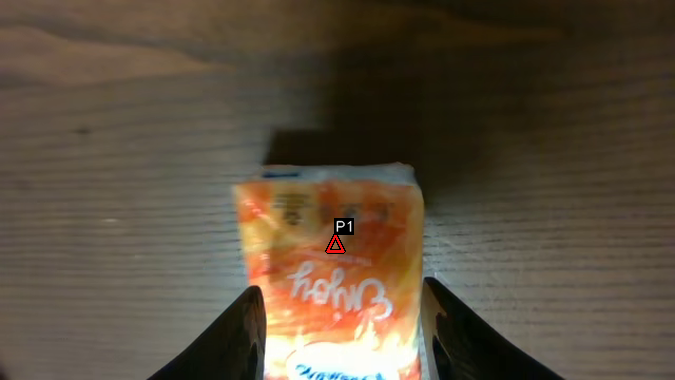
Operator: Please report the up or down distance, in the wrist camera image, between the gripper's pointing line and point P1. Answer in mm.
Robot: Up: 19 mm.
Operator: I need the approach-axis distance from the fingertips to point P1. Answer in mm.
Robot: 7 mm.
